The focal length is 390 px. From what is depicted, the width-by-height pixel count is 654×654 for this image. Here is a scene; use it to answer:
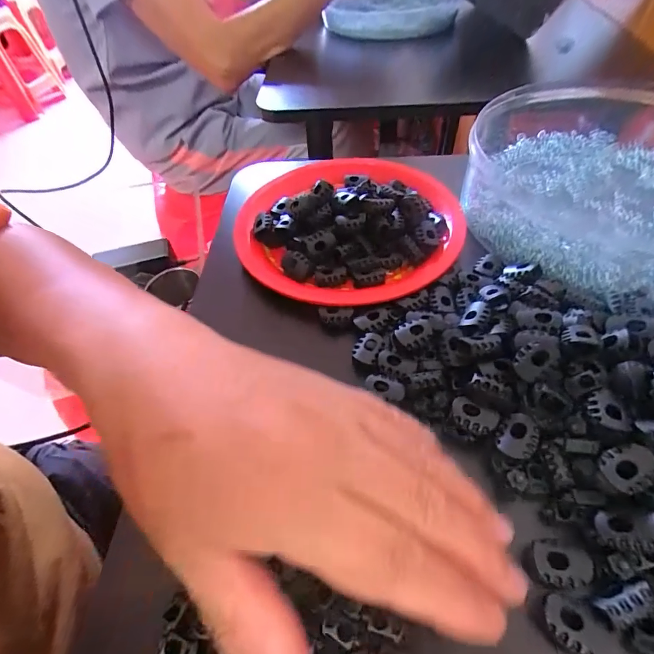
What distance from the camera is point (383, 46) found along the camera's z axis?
0.595 meters

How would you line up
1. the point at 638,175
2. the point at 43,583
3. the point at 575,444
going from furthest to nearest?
the point at 638,175 → the point at 43,583 → the point at 575,444

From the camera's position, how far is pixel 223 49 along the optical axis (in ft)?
1.742

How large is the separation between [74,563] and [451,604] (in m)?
0.280

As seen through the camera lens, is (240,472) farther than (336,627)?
No

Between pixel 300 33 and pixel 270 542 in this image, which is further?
pixel 300 33

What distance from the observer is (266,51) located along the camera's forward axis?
526 millimetres

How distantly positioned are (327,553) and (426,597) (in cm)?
3.3

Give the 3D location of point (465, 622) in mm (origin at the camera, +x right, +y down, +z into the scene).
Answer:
(42, 90, 119)

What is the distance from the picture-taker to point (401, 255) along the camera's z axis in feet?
0.879

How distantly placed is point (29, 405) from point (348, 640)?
21.83 inches

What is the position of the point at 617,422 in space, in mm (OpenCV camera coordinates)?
(120, 40, 161)

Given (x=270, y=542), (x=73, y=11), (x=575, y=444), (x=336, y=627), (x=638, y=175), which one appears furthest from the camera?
(x=73, y=11)

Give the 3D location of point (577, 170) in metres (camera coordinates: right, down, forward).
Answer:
(0.200, -0.125, 0.311)

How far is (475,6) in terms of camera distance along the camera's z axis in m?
0.522

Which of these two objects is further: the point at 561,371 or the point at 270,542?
the point at 561,371

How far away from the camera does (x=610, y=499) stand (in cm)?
16.0

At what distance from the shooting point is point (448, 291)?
0.243 metres

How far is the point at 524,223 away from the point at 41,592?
389 mm

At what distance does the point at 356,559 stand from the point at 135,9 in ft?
2.325

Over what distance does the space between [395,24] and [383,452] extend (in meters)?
0.616

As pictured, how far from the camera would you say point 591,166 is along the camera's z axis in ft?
1.029

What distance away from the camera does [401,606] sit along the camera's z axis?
11.5 cm
